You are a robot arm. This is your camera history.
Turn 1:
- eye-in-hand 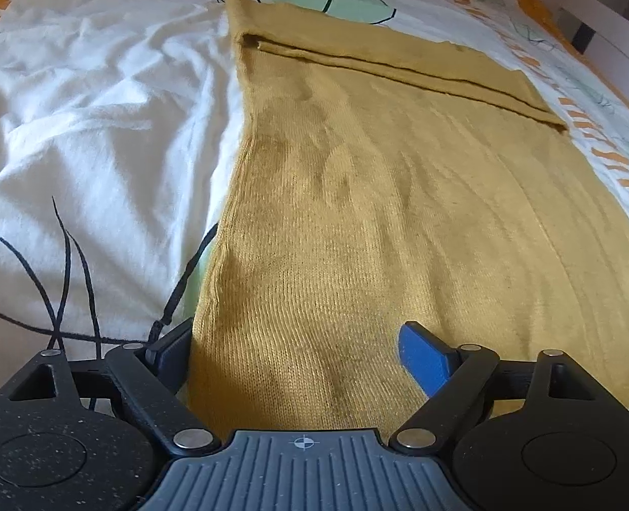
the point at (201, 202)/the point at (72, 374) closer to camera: point at (72, 374)
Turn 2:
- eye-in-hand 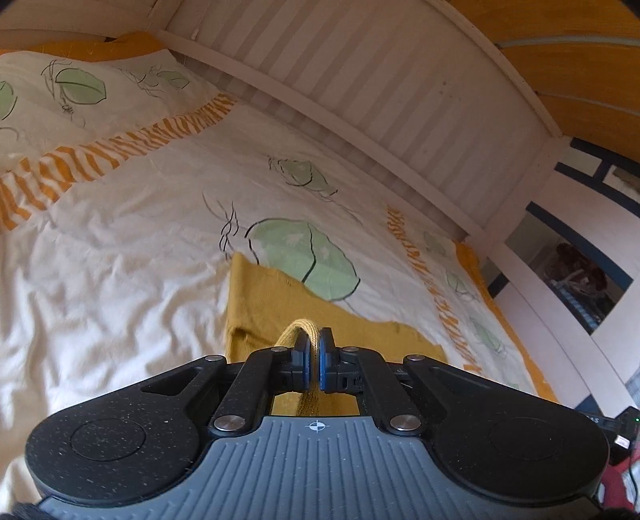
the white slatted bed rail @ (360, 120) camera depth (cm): 110.5
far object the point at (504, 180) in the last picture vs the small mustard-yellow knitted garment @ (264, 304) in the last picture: point at (504, 180) in the last picture
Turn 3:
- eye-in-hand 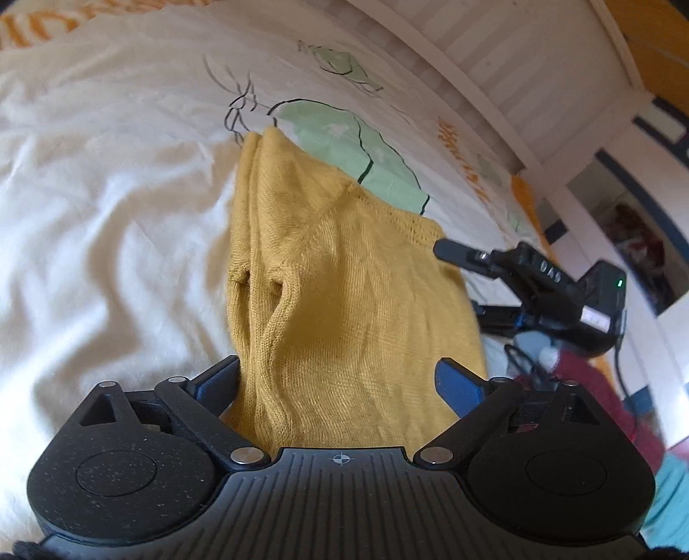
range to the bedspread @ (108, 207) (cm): 11.8
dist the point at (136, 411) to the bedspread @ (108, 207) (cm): 9.7
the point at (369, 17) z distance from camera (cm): 74.4
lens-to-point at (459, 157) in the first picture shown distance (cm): 24.1
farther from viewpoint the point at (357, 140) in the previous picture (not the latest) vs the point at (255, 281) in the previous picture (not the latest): point at (357, 140) in the previous picture (not the latest)
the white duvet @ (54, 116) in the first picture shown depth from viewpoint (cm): 15.6
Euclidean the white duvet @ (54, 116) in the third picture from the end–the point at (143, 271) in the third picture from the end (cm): 11.2
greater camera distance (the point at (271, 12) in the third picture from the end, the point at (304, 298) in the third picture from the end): point at (271, 12) in the third picture from the end
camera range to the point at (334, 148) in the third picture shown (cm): 32.0
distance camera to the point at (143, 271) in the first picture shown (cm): 13.1
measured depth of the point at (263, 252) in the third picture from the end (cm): 14.8
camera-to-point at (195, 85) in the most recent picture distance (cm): 22.4
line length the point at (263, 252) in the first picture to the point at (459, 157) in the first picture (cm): 16.6
